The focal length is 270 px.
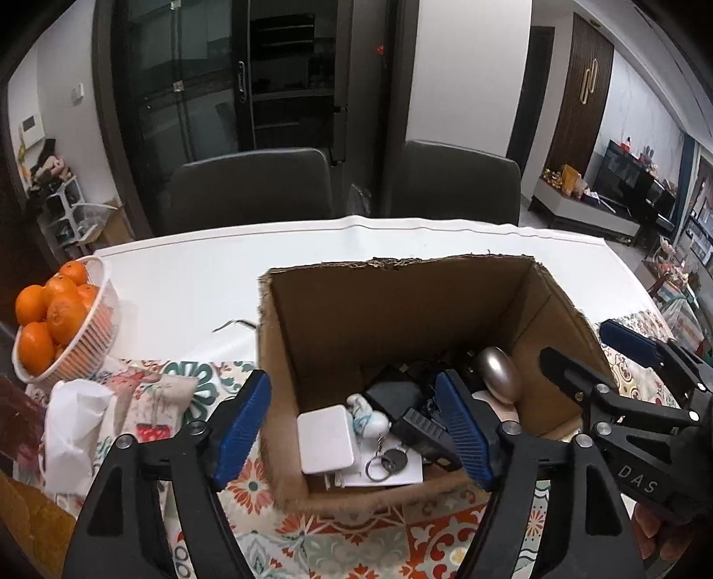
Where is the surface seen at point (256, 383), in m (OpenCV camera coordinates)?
(-0.039, 0.032, 0.102)

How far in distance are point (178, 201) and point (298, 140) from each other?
270.4cm

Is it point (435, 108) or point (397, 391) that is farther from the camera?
point (435, 108)

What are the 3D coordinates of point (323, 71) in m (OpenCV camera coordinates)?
(-0.325, -2.528, 2.194)

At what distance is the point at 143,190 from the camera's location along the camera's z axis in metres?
1.15

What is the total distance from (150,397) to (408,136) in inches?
51.90

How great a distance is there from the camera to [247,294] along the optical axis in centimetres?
36.4

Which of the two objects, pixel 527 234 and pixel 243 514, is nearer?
pixel 243 514

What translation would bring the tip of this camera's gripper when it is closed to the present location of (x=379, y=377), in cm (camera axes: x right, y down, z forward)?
(2.4, 3.5, 11.8)

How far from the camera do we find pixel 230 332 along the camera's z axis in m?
0.32

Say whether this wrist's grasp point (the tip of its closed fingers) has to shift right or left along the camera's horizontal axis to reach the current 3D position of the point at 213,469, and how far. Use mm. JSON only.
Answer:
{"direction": "left", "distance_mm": 39}

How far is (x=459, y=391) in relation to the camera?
95 millimetres

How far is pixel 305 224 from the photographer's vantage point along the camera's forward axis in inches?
19.15

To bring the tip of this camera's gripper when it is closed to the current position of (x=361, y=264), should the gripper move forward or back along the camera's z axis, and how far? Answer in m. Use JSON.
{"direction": "forward", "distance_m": 0.055}

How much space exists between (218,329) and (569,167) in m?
2.78

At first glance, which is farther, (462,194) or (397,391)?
(462,194)

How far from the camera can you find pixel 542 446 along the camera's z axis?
2.41 inches

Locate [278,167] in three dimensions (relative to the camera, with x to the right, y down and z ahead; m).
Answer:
(-0.150, -0.271, 0.488)

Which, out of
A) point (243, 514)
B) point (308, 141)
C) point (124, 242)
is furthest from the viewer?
point (308, 141)

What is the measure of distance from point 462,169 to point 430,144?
0.11 metres

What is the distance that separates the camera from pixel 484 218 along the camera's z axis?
0.66 meters

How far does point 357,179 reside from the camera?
4.831 feet

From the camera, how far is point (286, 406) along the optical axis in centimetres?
17.6

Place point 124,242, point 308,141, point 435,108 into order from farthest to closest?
1. point 308,141
2. point 124,242
3. point 435,108

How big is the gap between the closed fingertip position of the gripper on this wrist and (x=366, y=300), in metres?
0.09

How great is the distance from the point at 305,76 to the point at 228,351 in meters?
3.22

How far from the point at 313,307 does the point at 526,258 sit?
0.611ft
